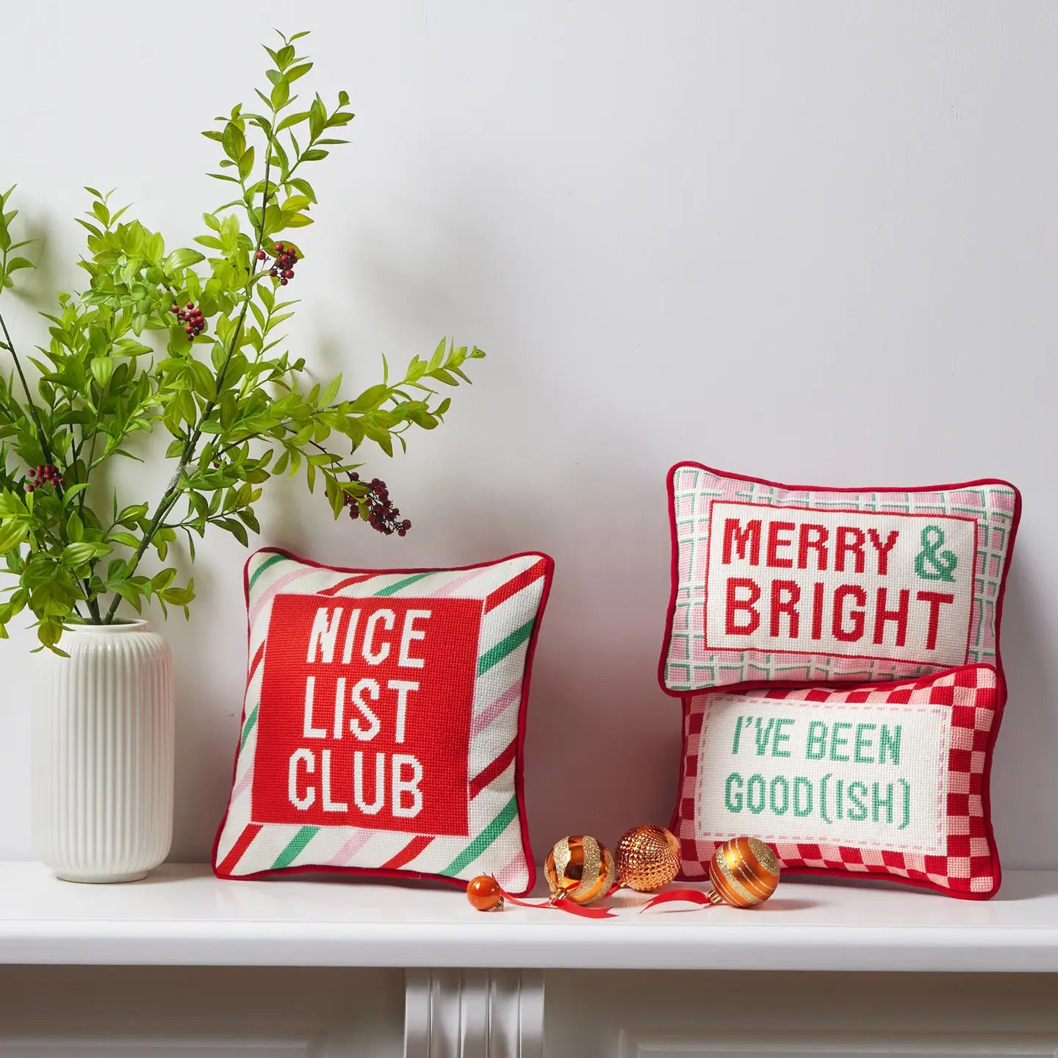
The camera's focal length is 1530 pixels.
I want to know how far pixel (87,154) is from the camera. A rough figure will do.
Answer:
148 cm
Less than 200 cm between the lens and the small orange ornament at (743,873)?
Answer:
yep
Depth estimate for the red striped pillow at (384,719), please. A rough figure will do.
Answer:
132 cm
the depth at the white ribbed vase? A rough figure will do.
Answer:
133 cm
